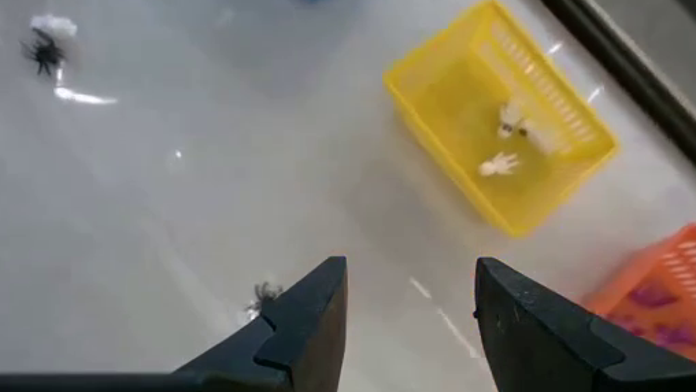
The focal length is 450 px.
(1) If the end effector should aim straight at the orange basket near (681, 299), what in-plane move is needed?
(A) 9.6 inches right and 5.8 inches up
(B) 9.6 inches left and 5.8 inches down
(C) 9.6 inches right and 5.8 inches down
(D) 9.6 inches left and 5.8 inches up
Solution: (C) 9.6 inches right and 5.8 inches down
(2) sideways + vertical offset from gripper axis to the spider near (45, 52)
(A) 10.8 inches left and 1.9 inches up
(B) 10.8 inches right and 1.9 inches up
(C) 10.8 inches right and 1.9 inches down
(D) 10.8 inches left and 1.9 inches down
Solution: (A) 10.8 inches left and 1.9 inches up
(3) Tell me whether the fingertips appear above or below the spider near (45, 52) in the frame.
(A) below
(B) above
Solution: (A) below
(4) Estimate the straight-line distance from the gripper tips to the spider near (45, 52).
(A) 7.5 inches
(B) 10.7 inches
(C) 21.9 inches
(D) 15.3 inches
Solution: (D) 15.3 inches
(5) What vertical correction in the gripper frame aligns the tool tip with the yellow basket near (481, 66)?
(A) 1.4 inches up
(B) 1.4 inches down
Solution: (A) 1.4 inches up
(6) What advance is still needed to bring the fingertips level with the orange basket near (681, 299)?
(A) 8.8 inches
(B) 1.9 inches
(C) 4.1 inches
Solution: (A) 8.8 inches
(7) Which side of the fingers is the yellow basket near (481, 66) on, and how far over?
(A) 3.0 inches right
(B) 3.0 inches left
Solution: (A) 3.0 inches right
